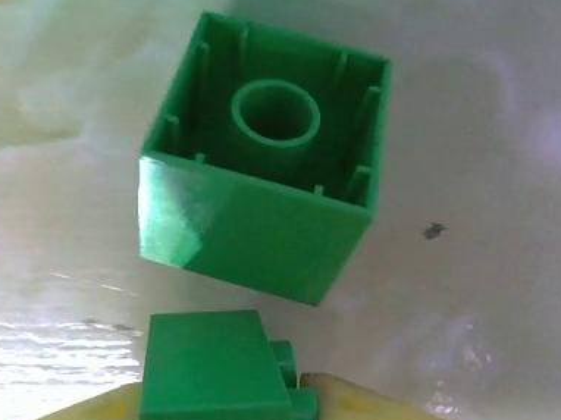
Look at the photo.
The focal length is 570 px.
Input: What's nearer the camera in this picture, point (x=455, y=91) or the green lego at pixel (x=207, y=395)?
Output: green lego at pixel (x=207, y=395)
